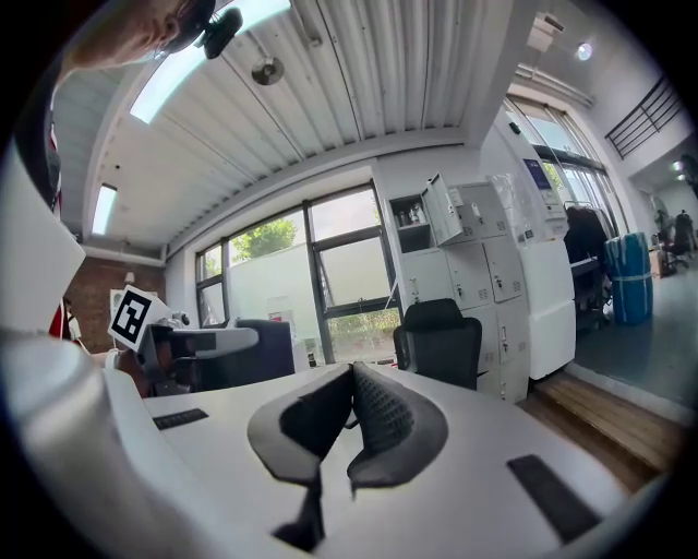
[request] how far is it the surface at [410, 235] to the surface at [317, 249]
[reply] around 1.21 m
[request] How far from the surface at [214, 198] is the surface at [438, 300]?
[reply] around 3.16 m
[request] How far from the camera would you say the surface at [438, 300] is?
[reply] around 0.95 m
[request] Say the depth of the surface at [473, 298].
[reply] around 0.99 m
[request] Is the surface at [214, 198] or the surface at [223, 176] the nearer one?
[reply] the surface at [223, 176]
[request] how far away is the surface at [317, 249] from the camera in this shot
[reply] around 2.08 m
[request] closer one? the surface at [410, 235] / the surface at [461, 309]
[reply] the surface at [461, 309]
